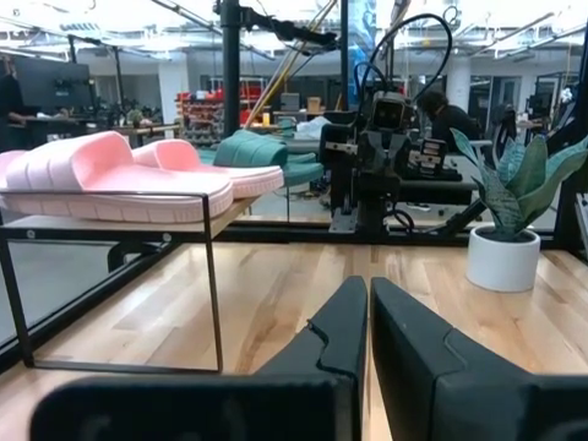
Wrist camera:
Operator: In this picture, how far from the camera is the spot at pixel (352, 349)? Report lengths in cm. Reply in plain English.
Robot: The depth of the spot at pixel (352, 349) is 6.5 centimeters.
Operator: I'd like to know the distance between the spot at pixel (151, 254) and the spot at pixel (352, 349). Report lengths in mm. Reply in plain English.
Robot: In the real scene, the spot at pixel (151, 254) and the spot at pixel (352, 349) are separated by 584 millimeters, point to point.
